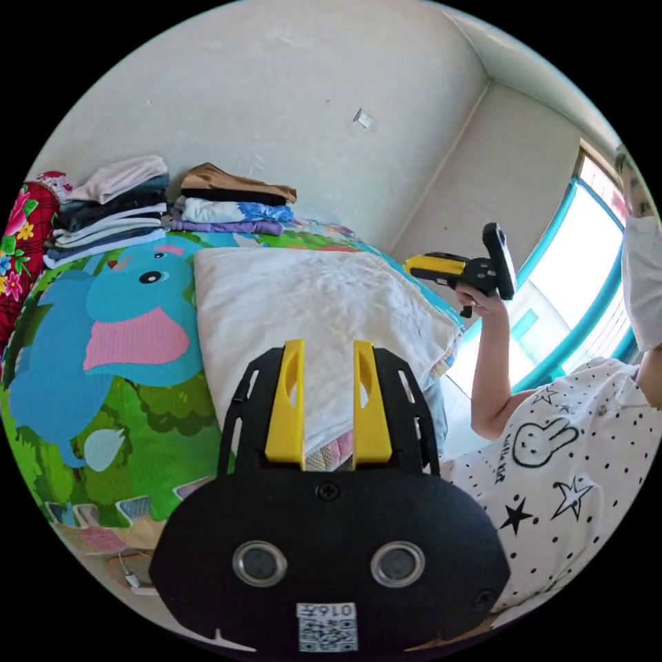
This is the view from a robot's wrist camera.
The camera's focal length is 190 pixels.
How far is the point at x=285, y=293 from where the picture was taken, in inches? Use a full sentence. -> In this image, the depth of the point at x=285, y=293 is roughly 15.4 in.
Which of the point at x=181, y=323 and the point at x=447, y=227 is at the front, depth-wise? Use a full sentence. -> Between the point at x=181, y=323 and the point at x=447, y=227, the one more in the foreground is the point at x=181, y=323.
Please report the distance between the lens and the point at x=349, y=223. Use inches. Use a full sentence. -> The point at x=349, y=223 has a depth from the camera of 56.8 in.
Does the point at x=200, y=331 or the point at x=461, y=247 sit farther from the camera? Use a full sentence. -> Comparing the point at x=461, y=247 and the point at x=200, y=331, the more distant object is the point at x=461, y=247.
